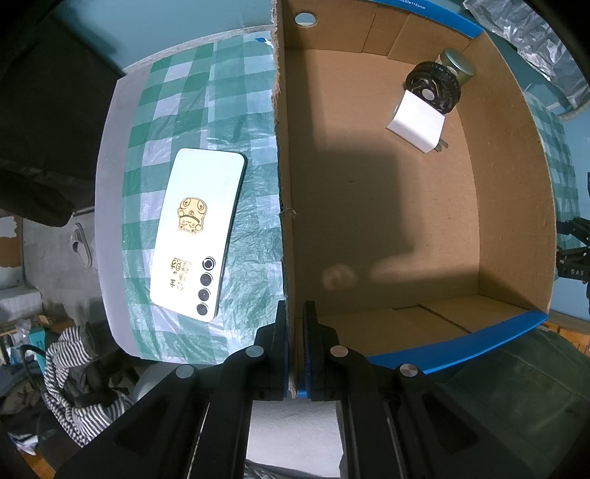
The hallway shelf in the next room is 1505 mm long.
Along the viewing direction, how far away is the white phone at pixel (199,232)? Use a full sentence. The z-distance from the camera to the white phone at pixel (199,232) is 7.6 inches.
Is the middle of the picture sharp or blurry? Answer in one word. Sharp
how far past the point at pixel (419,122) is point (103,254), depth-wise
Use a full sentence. Subtracting the depth of the point at pixel (419,122) from that of point (103,254) gives 1.2 inches.
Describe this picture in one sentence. A gripper reaches over a table with a green and white checked cover, where a white phone lies beside an open cardboard box holding a few small items.
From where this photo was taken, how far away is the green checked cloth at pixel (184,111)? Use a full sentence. The camera is separated from the green checked cloth at pixel (184,111) by 7.6 inches.
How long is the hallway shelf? The hallway shelf is 1505 mm long.
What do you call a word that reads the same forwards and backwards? A palindrome
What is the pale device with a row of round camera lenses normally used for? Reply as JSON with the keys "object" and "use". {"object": "phone", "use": "making calls, sending messages and taking photos"}
